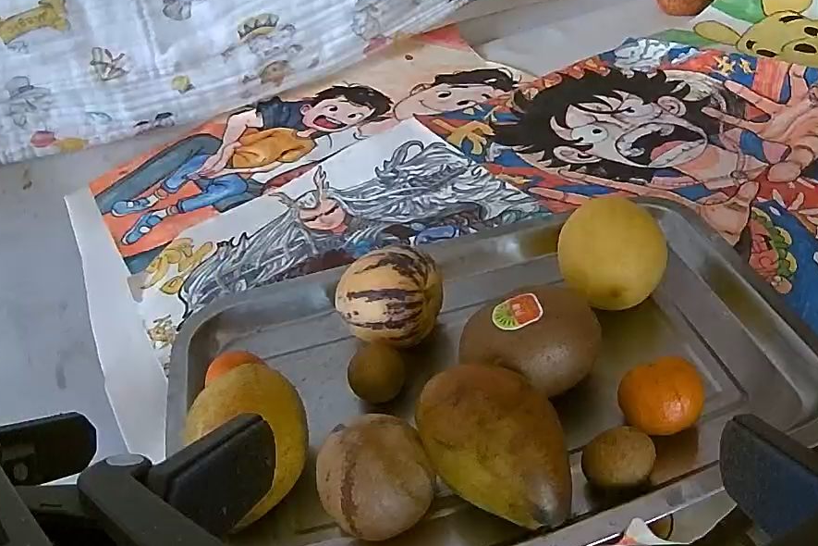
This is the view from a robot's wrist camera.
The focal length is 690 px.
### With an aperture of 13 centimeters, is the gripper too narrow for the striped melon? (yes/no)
no

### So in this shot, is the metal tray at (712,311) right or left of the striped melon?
right

